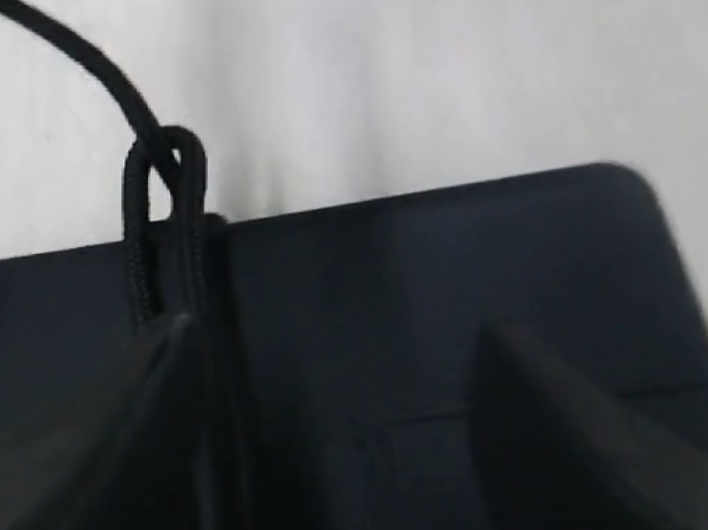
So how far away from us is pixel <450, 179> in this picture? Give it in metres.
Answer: Pixel <450, 179> sits about 0.260 m away.
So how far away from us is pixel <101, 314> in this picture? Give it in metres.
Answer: Pixel <101, 314> sits about 0.193 m away.
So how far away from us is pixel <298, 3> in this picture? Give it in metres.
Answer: Pixel <298, 3> sits about 0.309 m away.
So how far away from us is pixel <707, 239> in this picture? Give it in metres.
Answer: Pixel <707, 239> sits about 0.235 m away.
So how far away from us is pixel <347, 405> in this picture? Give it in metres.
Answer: Pixel <347, 405> sits about 0.178 m away.
